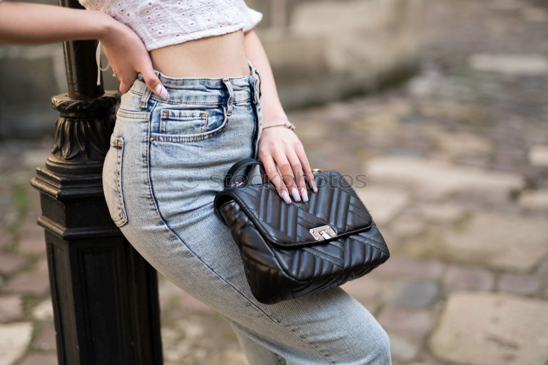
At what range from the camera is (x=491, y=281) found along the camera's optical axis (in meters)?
2.76

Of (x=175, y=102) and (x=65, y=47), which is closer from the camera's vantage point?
(x=175, y=102)

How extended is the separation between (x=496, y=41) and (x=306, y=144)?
21.7ft

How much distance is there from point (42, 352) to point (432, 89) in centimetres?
572

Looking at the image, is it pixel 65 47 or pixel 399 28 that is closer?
pixel 65 47

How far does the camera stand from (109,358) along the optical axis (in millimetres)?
1512

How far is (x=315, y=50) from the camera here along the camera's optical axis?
19.7ft

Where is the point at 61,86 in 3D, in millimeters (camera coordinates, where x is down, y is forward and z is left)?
(-867, 4980, 1926)

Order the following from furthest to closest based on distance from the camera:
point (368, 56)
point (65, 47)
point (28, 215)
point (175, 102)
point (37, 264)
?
point (368, 56) → point (28, 215) → point (37, 264) → point (65, 47) → point (175, 102)

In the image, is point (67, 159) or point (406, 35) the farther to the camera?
point (406, 35)

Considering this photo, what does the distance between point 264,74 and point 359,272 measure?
22.6 inches

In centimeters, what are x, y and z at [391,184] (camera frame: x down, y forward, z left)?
(2, 395, -85)

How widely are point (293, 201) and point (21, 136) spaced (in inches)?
176

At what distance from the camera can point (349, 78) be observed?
641 centimetres

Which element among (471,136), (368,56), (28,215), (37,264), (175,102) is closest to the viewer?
(175,102)

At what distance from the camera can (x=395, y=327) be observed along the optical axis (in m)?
2.44

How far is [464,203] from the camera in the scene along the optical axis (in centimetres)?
365

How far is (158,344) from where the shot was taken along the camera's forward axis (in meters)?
1.59

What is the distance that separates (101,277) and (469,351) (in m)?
1.58

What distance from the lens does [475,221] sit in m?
3.40

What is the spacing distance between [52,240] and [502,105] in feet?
18.1

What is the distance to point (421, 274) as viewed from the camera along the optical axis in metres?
2.86

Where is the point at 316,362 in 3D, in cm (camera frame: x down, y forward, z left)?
(40, 122, -9)
